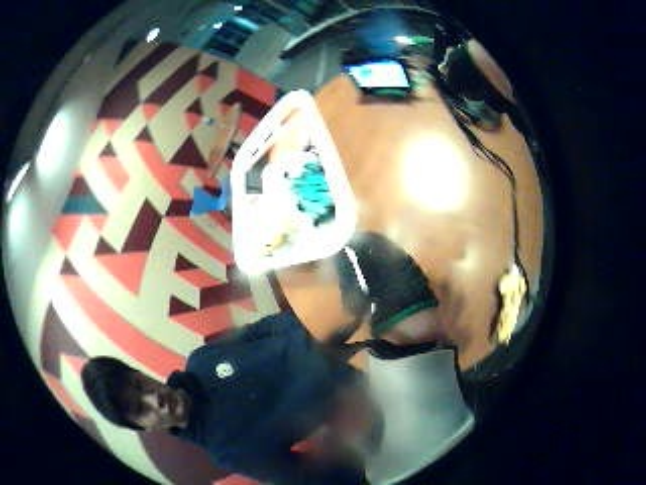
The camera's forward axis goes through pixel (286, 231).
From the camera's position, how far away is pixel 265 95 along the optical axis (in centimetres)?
203.4

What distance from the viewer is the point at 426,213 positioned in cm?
19.5

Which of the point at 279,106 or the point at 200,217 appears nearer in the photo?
the point at 279,106

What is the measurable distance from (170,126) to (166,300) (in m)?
2.179

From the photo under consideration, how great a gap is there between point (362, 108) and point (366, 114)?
26 millimetres

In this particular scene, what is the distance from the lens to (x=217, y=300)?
134.3 centimetres

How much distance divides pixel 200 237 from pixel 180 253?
1.234 ft

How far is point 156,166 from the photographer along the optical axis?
5.292 feet

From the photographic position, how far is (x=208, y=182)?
85.90 inches

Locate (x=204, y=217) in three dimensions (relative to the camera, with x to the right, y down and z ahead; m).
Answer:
(-1.174, -0.210, 2.081)

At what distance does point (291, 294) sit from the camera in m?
0.400

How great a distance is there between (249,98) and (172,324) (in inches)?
119.16

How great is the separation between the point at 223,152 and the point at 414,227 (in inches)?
51.89

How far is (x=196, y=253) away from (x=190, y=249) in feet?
0.291

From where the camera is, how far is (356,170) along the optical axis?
0.291 metres

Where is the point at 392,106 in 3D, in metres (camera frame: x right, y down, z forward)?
(0.224, -0.267, 0.229)

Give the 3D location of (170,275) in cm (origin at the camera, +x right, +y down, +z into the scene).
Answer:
(-112.3, 42.7, 125.8)

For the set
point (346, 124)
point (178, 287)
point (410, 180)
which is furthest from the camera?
point (178, 287)

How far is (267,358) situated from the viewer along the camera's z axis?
379 mm

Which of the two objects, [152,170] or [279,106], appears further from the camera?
[152,170]

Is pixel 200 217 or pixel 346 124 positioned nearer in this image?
pixel 346 124

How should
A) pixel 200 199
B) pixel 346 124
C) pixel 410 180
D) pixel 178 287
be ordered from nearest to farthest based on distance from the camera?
pixel 410 180
pixel 346 124
pixel 178 287
pixel 200 199

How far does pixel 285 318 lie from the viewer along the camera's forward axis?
22.15 inches
